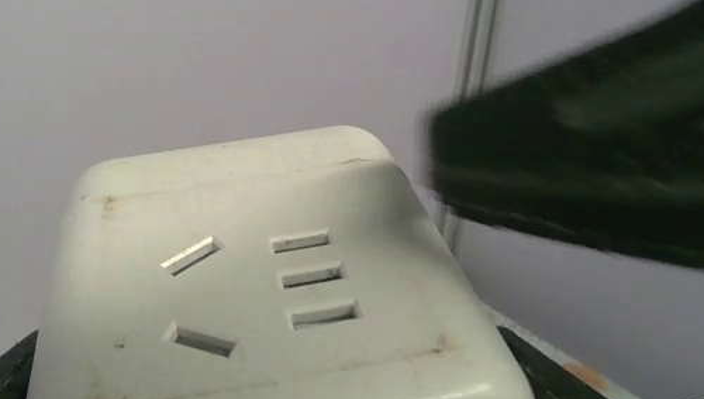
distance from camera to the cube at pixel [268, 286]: 75mm
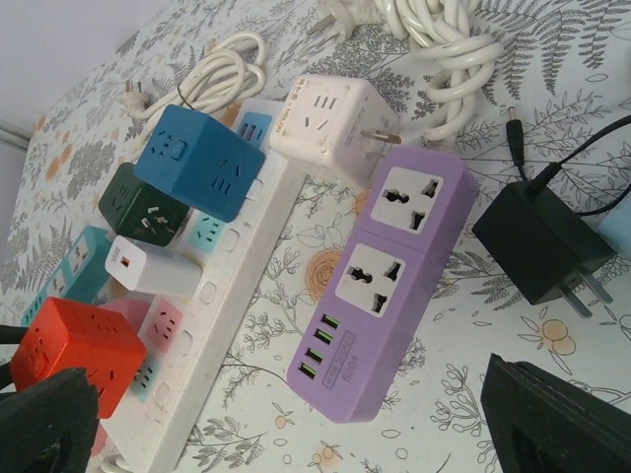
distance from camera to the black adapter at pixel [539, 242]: 193mm
